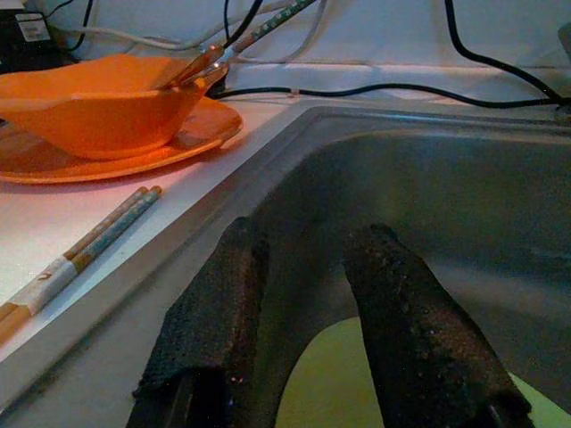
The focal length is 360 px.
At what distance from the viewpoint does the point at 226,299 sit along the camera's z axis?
2.61 inches

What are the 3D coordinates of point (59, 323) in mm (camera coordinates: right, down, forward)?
(-92, 46, 148)

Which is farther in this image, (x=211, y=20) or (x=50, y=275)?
(x=211, y=20)

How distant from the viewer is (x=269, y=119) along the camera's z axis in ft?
1.30

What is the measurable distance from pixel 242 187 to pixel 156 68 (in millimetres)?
204

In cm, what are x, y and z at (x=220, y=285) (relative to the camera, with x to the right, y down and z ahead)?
(-1.2, 1.4, 6.9)

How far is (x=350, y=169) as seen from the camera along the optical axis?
344 mm

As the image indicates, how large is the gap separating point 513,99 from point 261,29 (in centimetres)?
27.9

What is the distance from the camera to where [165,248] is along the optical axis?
19.1 cm

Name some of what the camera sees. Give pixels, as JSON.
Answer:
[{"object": "green plate", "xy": [358, 383]}]

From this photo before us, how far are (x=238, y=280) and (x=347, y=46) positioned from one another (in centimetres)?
41.9

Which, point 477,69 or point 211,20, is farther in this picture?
point 211,20

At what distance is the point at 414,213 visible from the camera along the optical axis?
374mm

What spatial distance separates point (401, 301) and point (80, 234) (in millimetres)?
199

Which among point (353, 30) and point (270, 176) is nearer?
point (270, 176)

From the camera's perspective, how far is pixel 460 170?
0.35m

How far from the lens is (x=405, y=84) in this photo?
0.42 m

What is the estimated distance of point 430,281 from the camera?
0.237 feet
